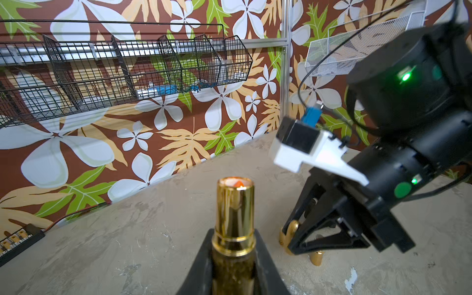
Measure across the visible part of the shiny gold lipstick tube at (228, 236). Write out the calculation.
Real size ≈ 1.7 cm
Edge pixels: (213, 236), (254, 236)
Apparent size = 254 - 213 = 41 px
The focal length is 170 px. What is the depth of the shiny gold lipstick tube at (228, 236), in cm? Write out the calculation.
Distance from the camera = focal length * real size / apparent size = 170 * 1.7 / 41 = 7.0 cm
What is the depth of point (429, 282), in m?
0.266
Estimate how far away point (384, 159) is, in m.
0.164
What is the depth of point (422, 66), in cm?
12.8
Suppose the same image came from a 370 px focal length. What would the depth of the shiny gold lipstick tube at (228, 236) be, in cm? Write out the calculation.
Distance from the camera = focal length * real size / apparent size = 370 * 1.7 / 41 = 15.3 cm
